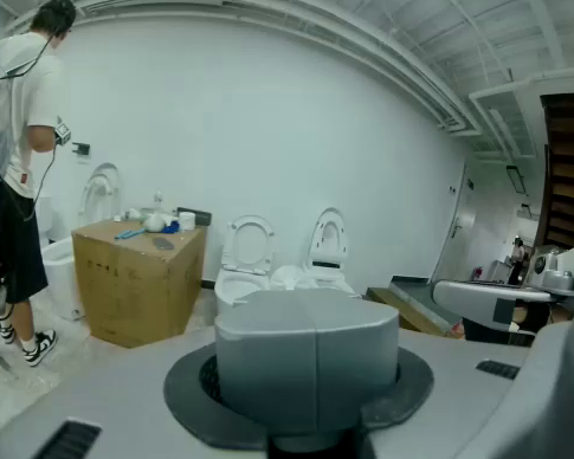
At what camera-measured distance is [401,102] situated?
1.495 m

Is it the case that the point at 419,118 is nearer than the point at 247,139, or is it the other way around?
the point at 247,139

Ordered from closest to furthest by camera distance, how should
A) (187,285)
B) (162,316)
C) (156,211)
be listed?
(162,316)
(187,285)
(156,211)

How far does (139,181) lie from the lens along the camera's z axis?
4.116ft

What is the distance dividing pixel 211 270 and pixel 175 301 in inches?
29.26

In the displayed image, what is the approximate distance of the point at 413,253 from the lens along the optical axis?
197.1 cm

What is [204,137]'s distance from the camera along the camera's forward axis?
1.292 meters

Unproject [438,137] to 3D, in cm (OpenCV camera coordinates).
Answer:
(190.7, -117.7, 167.8)

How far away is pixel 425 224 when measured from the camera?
74.97 inches

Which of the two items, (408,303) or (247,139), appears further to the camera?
(408,303)

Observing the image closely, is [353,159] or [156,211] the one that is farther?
[353,159]

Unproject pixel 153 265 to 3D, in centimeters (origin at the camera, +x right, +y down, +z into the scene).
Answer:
(-56.7, 15.2, 65.9)

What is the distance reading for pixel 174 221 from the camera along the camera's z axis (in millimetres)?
1104

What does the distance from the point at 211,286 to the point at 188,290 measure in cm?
53.4

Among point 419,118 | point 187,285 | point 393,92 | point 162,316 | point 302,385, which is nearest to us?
point 302,385

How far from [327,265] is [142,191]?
67.77 inches

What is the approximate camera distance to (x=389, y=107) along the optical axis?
4.874 feet

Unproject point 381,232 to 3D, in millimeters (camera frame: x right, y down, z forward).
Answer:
(1031, 33, 1795)

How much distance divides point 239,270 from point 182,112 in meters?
1.351

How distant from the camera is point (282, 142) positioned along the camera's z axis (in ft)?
4.643

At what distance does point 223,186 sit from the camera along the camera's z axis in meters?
1.414

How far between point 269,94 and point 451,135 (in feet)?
7.848

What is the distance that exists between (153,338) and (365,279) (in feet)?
6.493
